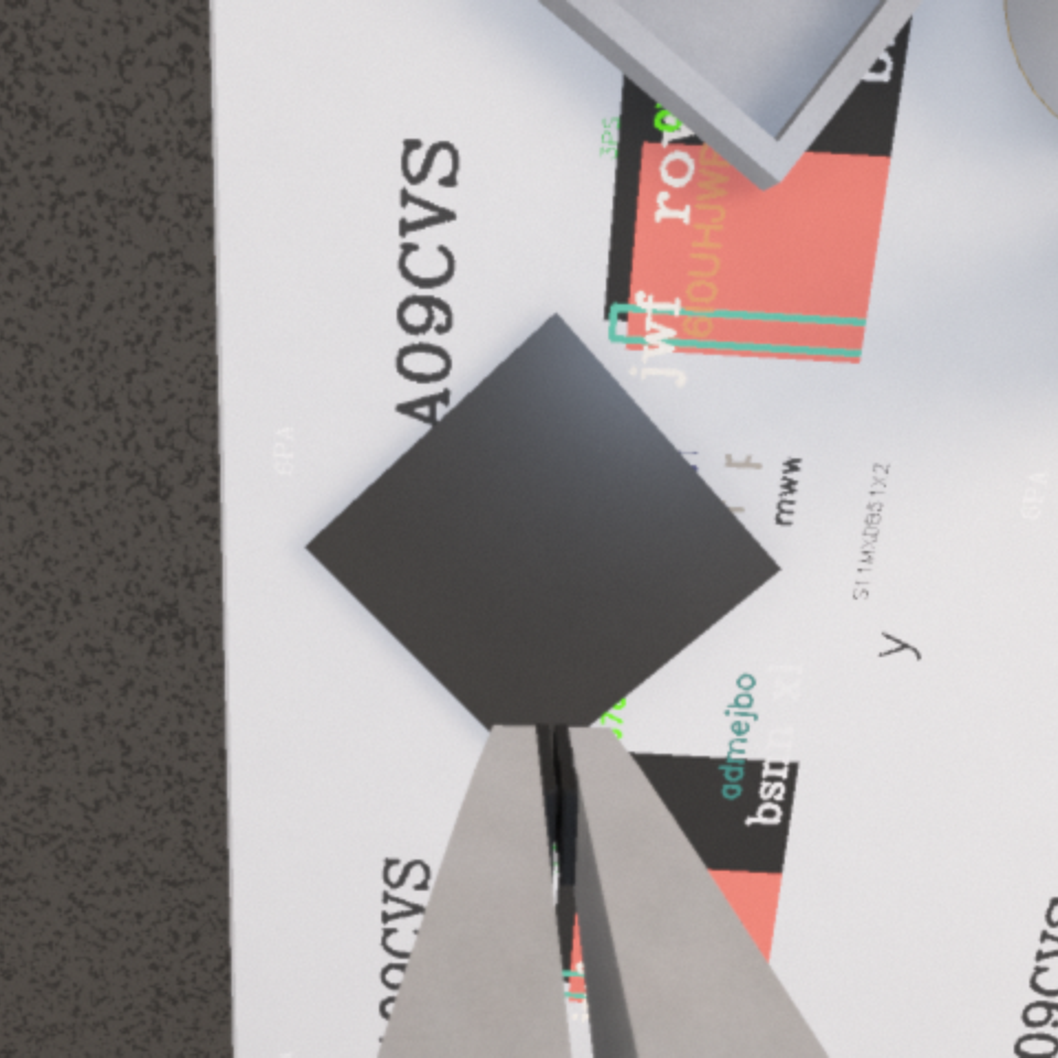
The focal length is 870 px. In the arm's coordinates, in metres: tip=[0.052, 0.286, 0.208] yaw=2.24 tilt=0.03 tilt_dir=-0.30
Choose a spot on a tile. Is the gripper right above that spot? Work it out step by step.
Tile: pixel (543, 543)
Going straight down, the gripper lands at: (538, 578)
Offset right in the image ≈ 0.001 m
Offset up in the image ≈ 0.011 m
Image right, in the arm's axes = (cos(yaw), sin(yaw)) = (cos(2.24), sin(2.24)) = (-0.620, 0.784)
Image up, in the arm's axes = (-sin(yaw), cos(yaw)) = (-0.784, -0.620)
Move = offset right * image right + offset up * image up = 0.001 * (-0.620, 0.784) + 0.011 * (-0.784, -0.620) = (-0.009, -0.006) m
Goal = tip + move = (0.052, 0.286) + (-0.009, -0.006) = (0.043, 0.280) m
Length of the move = sqrt((-0.009)^2 + (-0.006)^2) = 0.011 m
Lined up (within 0.02 m)? 0.011 < 0.02, so yes
